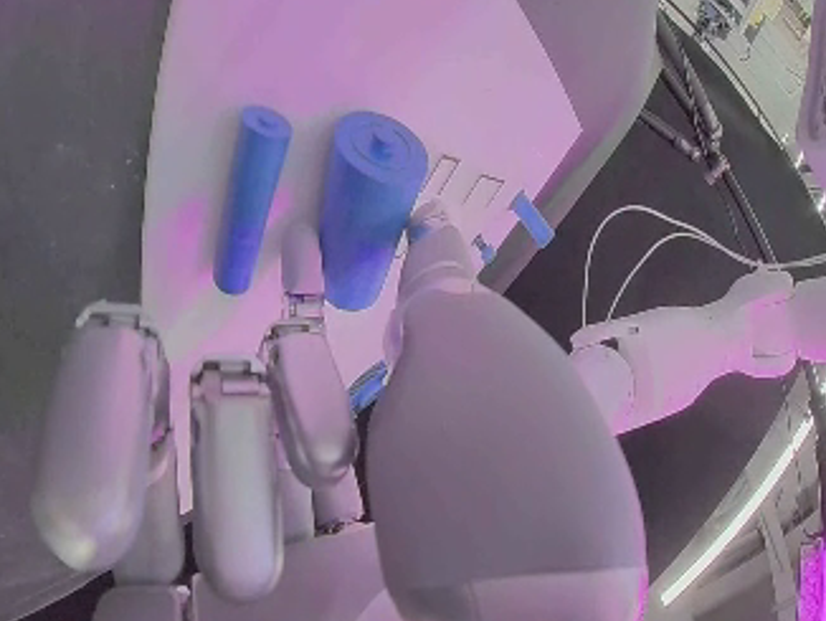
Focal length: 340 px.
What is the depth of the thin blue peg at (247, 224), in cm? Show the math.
Actual span ~ 4.9 cm
Edge pixels: (235, 291), (268, 109)
Span in pixels = sqrt((268 - 235)**2 + (291 - 109)**2) = 185 px
Distance = focal length * actual span / span in pixels = 340 * 4.9 / 185 = 9.0 cm
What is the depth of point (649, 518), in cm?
77.3
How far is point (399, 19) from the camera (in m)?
0.092
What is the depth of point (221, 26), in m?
0.064
